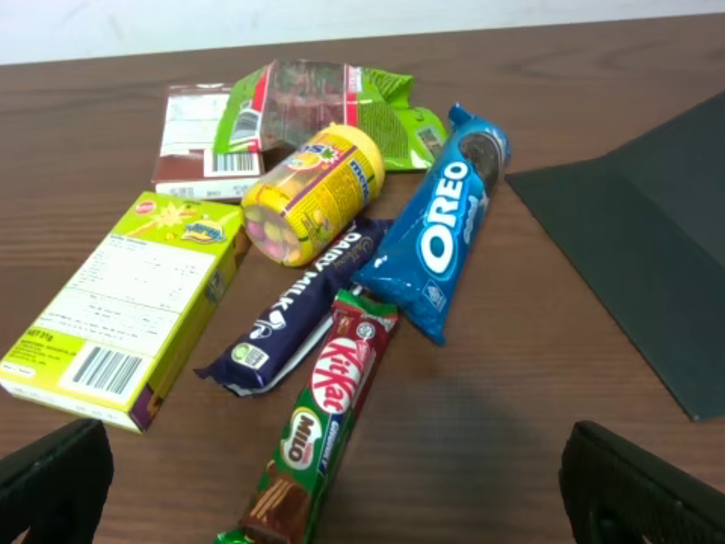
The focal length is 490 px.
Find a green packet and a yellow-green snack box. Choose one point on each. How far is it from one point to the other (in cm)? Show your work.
Green packet: pixel (302, 95), depth ≈ 39.6 cm
Yellow-green snack box: pixel (94, 361), depth ≈ 23.9 cm
Gap in the image plane ≈ 20.8 cm
Depth gap = 39.6 − 23.9 = 15.7 cm
Total distance = √(gap in the image plane² + depth gap²) = √(20.8² + 15.7²) = 26.1 cm
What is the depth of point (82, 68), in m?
0.553
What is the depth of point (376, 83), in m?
0.414
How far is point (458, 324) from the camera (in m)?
0.273
